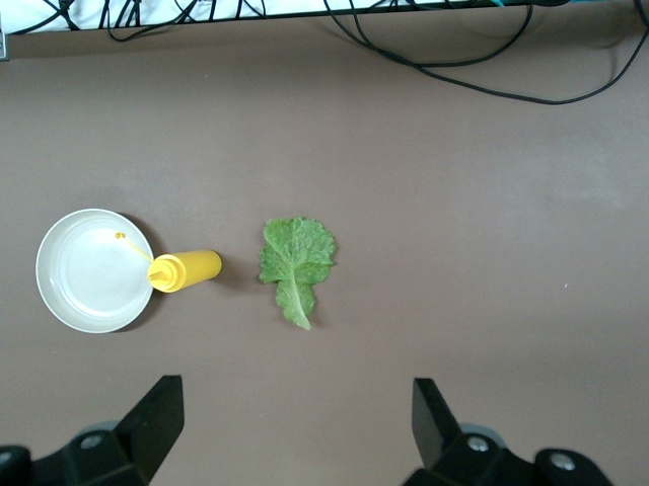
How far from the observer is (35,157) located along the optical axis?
0.64 m

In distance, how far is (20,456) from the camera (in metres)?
0.10

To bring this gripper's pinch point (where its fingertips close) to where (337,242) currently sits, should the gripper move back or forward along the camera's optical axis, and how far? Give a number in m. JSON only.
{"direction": "forward", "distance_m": 0.444}

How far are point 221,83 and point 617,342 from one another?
0.72 meters

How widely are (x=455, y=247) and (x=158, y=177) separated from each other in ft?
1.57

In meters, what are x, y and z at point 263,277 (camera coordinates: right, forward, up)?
(-0.099, 0.606, -0.051)

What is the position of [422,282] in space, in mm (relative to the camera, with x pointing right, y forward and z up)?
(145, 599, -58)

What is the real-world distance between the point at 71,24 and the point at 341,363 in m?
0.70

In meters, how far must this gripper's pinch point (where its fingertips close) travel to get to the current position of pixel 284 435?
0.53

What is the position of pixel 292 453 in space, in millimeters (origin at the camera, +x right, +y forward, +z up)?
(-55, 623, -333)

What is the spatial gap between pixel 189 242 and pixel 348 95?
33.9cm

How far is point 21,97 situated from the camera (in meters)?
0.64

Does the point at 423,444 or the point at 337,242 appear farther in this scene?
the point at 337,242

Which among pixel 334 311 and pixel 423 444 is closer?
pixel 423 444

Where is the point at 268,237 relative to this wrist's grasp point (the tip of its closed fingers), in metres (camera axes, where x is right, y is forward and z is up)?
(-0.079, 0.437, 0.071)

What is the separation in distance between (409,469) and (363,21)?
2.280 ft

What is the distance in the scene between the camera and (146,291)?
2.034 feet

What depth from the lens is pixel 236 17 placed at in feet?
2.00

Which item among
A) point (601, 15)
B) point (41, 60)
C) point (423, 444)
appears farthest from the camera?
point (41, 60)

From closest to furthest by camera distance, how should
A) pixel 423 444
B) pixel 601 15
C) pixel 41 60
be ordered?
pixel 423 444, pixel 601 15, pixel 41 60

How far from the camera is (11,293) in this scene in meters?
0.65

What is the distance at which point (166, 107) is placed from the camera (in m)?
0.62

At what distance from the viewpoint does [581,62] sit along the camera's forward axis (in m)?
0.57

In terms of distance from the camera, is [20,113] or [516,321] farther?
[20,113]

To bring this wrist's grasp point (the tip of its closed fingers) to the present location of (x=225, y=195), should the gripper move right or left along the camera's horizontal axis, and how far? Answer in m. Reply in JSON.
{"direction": "left", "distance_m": 0.149}

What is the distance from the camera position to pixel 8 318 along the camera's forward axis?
65.6 centimetres

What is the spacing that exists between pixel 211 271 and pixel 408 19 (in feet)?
1.57
